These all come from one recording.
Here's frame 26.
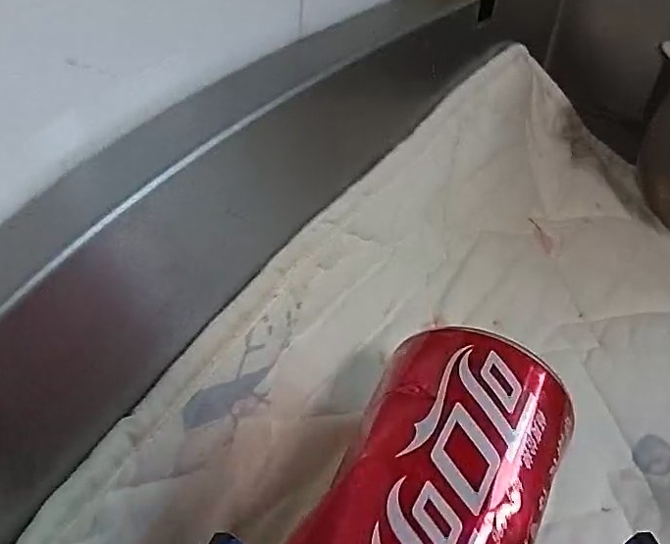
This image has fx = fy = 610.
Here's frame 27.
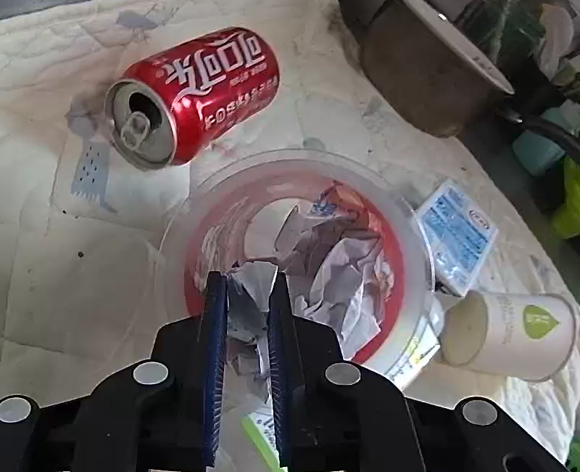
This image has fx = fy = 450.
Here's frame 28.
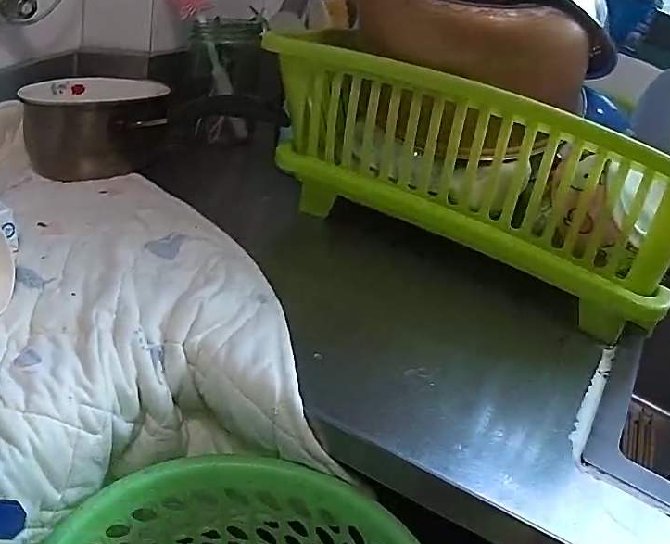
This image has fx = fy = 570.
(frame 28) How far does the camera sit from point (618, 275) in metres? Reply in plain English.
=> Point (618, 275) sits 0.427 m from the camera.
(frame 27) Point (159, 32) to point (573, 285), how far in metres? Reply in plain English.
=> The distance of point (159, 32) from point (573, 285) is about 0.549 m.
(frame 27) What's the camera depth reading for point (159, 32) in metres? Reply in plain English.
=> The z-distance from the camera to point (159, 32) is 0.299 m.
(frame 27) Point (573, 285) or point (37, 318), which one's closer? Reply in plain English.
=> The nearer to the camera, of point (37, 318) and point (573, 285), is point (37, 318).
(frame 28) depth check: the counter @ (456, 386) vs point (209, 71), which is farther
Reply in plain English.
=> Comparing point (209, 71) and the counter @ (456, 386), the more distant object is point (209, 71).
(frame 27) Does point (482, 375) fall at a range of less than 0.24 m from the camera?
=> No
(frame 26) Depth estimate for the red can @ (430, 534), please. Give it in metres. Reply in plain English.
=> The red can @ (430, 534) sits 0.126 m from the camera.
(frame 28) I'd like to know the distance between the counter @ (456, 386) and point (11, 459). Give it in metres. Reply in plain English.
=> The straight-line distance between the counter @ (456, 386) and point (11, 459) is 0.294 m.
